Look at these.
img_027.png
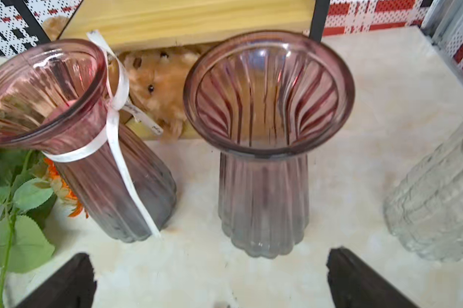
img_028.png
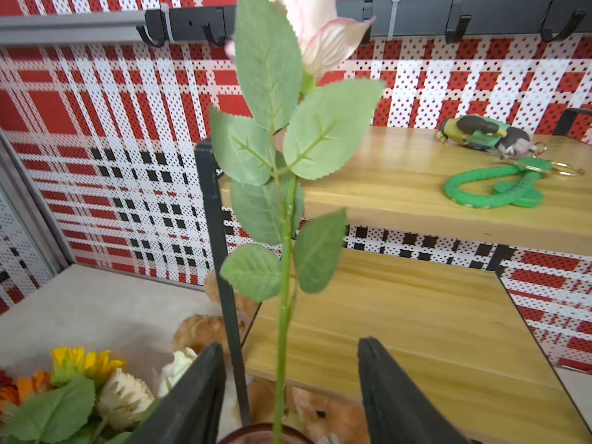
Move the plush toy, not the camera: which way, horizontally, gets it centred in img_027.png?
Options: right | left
right
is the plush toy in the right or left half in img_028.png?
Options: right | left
right
